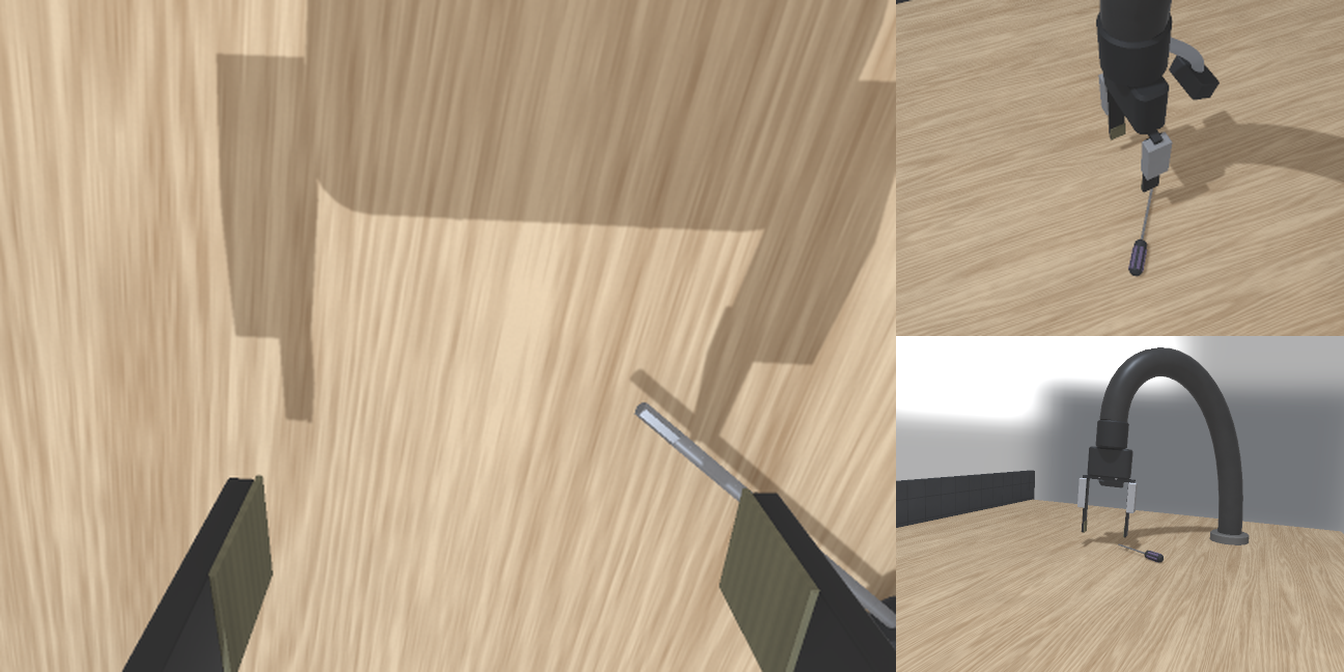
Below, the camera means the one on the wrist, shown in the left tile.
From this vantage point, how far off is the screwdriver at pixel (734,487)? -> ~0.132 m.
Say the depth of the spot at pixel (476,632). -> ~0.164 m.
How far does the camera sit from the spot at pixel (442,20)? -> ~0.110 m.
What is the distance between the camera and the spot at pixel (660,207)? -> ~0.121 m.
